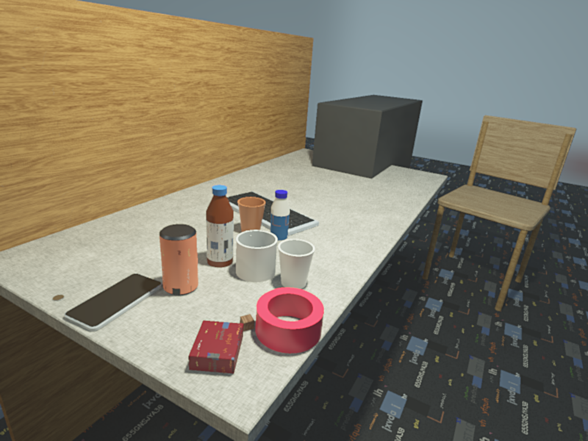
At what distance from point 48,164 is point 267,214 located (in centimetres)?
53.3

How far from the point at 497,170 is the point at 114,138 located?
190.5cm

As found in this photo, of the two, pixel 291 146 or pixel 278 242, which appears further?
pixel 291 146

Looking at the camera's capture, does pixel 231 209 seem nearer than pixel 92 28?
Yes

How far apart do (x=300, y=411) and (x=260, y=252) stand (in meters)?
0.769

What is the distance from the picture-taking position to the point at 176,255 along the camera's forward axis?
68.7cm

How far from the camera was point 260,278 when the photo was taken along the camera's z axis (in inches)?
30.78

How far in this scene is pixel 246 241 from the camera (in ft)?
2.715

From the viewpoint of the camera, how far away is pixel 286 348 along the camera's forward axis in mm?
601

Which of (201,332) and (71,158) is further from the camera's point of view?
(71,158)

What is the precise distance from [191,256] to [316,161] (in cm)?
101.0

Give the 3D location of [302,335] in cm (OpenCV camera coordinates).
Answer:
(1.3, 17.8, 59.5)

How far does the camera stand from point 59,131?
871 millimetres

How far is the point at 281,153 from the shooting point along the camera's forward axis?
1.758 metres

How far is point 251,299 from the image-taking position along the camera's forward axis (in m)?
0.729

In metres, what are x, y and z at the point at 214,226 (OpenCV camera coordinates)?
(-0.163, 0.011, 0.788)

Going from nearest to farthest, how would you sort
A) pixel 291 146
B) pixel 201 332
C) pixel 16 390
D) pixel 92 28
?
pixel 201 332 → pixel 92 28 → pixel 16 390 → pixel 291 146

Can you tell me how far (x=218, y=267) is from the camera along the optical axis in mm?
826

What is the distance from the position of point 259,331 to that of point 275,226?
343mm

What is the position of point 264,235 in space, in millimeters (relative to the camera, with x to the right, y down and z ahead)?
(-64, 32, 829)

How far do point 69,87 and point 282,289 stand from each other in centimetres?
67.0

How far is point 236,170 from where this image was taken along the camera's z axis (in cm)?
149.3

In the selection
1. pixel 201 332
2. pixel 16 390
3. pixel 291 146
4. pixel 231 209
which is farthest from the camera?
pixel 291 146
